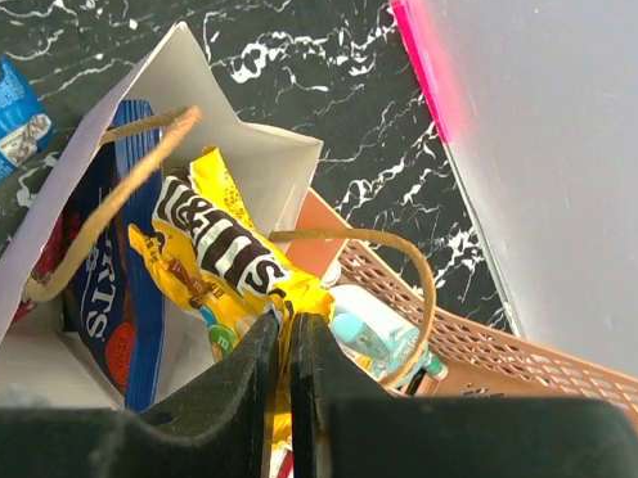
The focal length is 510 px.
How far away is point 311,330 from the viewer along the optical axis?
0.12 metres

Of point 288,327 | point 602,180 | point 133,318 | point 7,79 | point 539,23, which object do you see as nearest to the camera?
point 288,327

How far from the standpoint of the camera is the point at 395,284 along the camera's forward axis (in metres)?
0.44

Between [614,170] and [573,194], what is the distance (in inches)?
2.04

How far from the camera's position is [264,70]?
0.44 m

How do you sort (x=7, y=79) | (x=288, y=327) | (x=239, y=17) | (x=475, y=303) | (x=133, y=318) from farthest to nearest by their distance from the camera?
(x=475, y=303)
(x=239, y=17)
(x=7, y=79)
(x=133, y=318)
(x=288, y=327)

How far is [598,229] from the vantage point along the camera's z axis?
53.3cm

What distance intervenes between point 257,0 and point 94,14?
0.14 m

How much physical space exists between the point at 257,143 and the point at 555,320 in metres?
0.55

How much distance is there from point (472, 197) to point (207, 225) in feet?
1.62

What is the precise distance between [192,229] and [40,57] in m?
0.26

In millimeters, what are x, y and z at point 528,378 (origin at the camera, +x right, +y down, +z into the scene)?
(200, 133, 477)

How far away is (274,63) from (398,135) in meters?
0.16

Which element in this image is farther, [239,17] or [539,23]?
[539,23]

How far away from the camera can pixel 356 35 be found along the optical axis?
0.50 m

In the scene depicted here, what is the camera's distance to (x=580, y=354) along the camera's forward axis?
0.65 meters

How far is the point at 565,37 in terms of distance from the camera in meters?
0.45

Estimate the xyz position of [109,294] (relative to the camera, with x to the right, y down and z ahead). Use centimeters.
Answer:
(-10.1, 2.7, 24.3)

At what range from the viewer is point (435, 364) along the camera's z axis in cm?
54.9

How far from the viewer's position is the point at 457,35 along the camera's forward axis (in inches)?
20.26

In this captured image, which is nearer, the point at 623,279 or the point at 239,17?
the point at 239,17

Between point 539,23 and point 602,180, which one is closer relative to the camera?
point 539,23

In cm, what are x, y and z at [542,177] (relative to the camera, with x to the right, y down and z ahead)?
(23.9, -6.5, 54.4)
